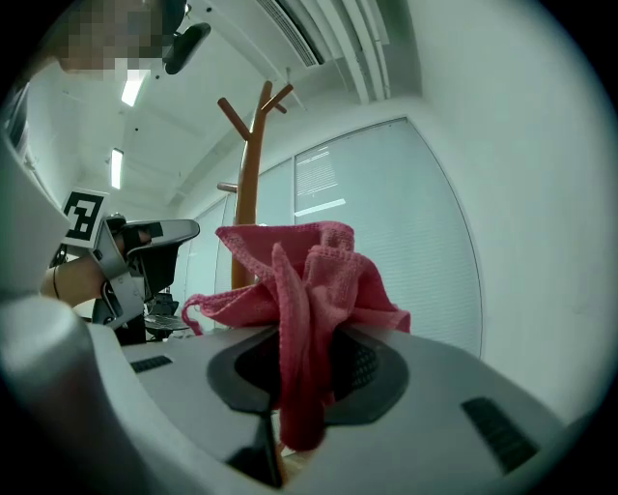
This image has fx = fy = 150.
The distance from the camera to the spot at pixel (182, 165) comes out to 6 ft.
The spot at pixel (282, 117) has a depth from the camera of 5 ft.
The camera sees the spot at pixel (294, 142) at a depth of 4 ft.
The spot at pixel (294, 142) lies at a distance from the spot at pixel (201, 205) of about 6 ft.
